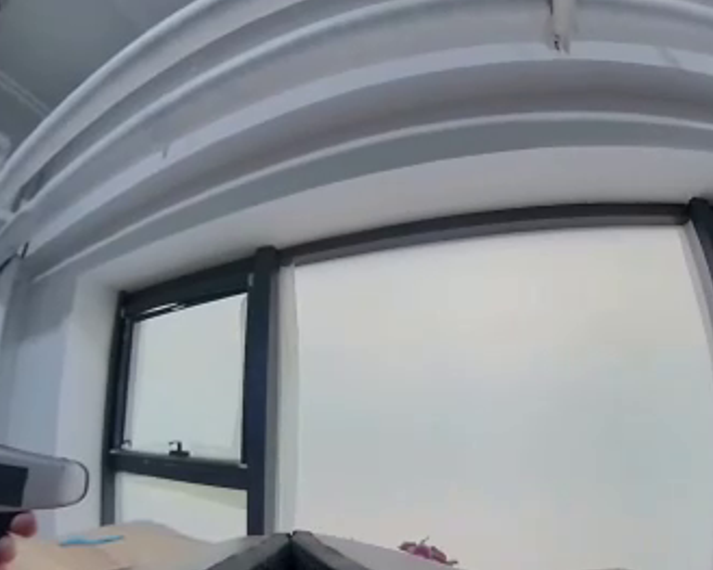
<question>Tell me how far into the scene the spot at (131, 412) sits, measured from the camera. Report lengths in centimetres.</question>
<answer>Approximately 127.4 cm</answer>
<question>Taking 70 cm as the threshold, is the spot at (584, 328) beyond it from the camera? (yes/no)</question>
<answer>Yes</answer>
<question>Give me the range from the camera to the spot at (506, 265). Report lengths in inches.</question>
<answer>Approximately 44.9 in</answer>
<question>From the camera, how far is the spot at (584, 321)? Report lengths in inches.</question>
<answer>Approximately 39.3 in</answer>
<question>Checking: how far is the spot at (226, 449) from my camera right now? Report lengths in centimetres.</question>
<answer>Approximately 108.6 cm</answer>
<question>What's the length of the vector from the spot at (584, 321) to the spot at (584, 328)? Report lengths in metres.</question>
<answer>Approximately 0.021 m</answer>
